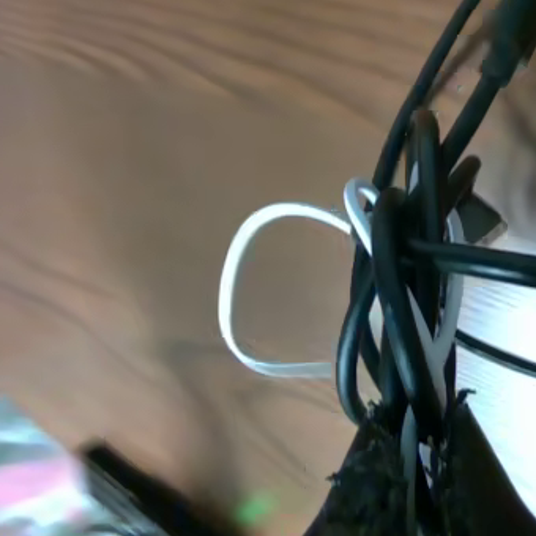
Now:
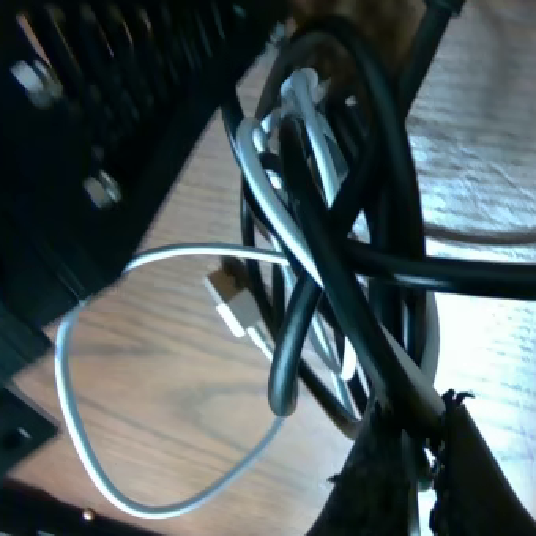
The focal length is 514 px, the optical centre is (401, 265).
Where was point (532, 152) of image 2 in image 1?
out of view
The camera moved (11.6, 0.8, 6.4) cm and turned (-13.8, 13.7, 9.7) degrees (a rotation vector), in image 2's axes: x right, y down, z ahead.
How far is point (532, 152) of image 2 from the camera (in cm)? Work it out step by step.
In image 1: out of view, so can't triangulate
Estimated depth ≈ 14.2 cm
